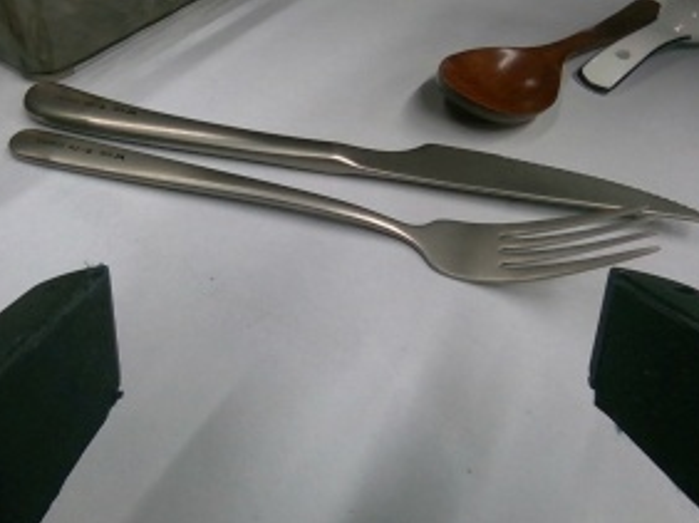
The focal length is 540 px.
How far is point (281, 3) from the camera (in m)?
0.249
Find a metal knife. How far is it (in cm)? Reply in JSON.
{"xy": [437, 164], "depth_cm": 18.3}
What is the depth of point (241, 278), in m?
0.151
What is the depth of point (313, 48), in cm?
22.9
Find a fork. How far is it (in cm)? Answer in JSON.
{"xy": [516, 251], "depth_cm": 16.6}
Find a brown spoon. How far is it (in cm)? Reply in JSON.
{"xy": [499, 80], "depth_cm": 21.1}
